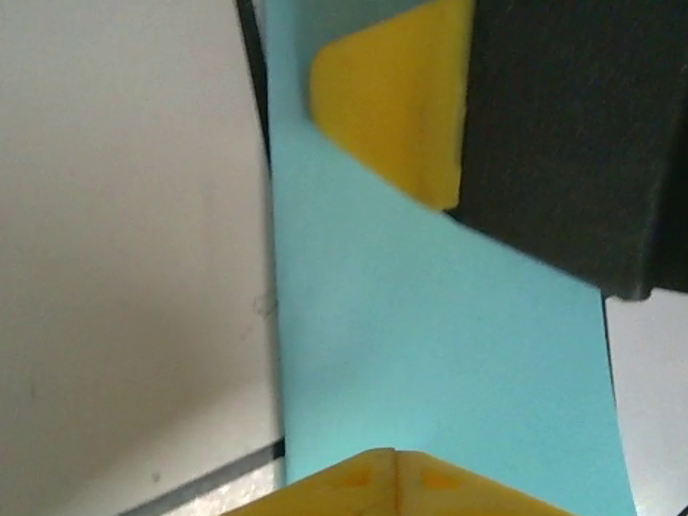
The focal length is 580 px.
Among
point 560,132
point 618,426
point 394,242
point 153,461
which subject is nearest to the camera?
point 560,132

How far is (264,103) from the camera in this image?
4.43 inches

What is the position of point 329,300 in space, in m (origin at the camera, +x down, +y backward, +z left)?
(0.009, -0.122, 0.003)

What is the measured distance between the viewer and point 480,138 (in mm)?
87

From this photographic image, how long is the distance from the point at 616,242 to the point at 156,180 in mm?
77

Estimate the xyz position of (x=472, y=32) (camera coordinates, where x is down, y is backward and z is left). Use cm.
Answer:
(-3.2, -8.2, -1.8)

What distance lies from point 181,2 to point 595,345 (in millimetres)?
147

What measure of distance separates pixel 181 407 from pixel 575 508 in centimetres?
13.2

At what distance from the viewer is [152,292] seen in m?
0.103

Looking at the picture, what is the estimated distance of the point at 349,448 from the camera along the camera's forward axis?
127mm

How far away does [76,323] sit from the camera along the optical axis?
97 mm

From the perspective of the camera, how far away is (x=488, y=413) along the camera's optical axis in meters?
0.150

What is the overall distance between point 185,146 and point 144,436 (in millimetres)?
52

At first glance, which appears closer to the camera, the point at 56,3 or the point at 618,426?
the point at 56,3

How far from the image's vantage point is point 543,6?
7.8 cm

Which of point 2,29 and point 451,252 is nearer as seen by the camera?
point 2,29

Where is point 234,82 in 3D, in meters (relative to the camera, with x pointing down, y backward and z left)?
(-0.033, -0.109, 0.020)

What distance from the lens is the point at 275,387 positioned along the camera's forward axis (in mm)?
117

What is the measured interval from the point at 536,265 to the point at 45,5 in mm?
126

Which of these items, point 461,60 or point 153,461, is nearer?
point 461,60

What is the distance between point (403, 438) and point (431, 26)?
92 mm

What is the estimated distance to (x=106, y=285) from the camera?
0.099 metres

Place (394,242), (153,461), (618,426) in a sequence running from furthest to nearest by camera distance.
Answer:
(618,426), (394,242), (153,461)
